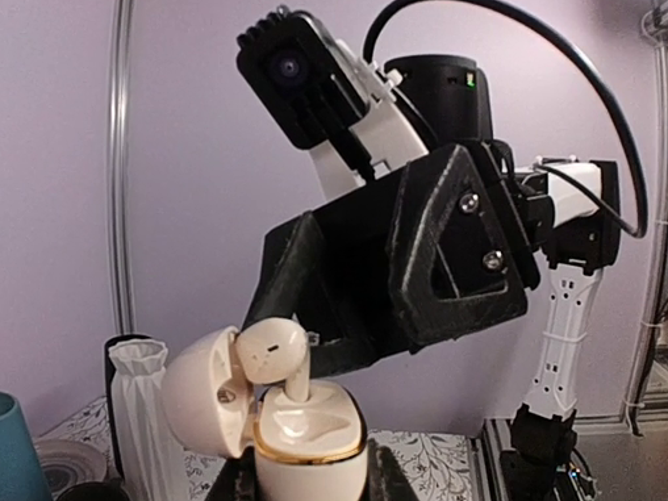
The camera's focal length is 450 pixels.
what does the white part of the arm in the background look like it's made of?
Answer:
white plastic
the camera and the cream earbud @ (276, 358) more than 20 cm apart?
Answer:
no
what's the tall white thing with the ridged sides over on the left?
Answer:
it looks like a white ribbed vase.
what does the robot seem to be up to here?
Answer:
it seems to be putting an earbud into its charging case or taking it out.
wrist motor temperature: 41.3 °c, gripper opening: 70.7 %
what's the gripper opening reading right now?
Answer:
70.7 %
